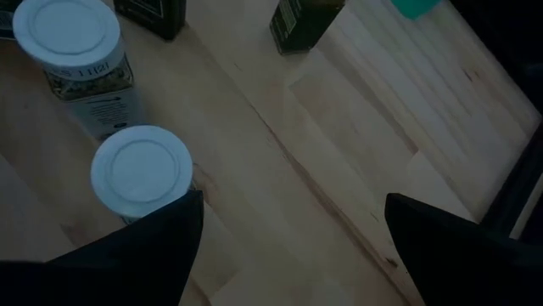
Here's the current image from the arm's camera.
Determine the displacement, expressed in the gripper frame, that brings the fingertips to the jar at (66, 31).
A: right: 11 centimeters, up: 7 centimeters, forward: 5 centimeters
B: left: 11 centimeters, up: 7 centimeters, forward: 5 centimeters
C: left: 11 centimeters, down: 7 centimeters, forward: 5 centimeters
D: right: 11 centimeters, down: 7 centimeters, forward: 5 centimeters
Answer:
B: left: 11 centimeters, up: 7 centimeters, forward: 5 centimeters
Does the lid at (142, 161) appear on the left or right relative to the tool tip?
A: right
B: left
Answer:
B: left
lateral/vertical alignment correction for the small black box at (157, 14)
A: left: 11 centimeters, up: 9 centimeters
B: left: 11 centimeters, down: 9 centimeters
C: right: 11 centimeters, down: 9 centimeters
D: right: 11 centimeters, up: 9 centimeters
Answer:
A: left: 11 centimeters, up: 9 centimeters
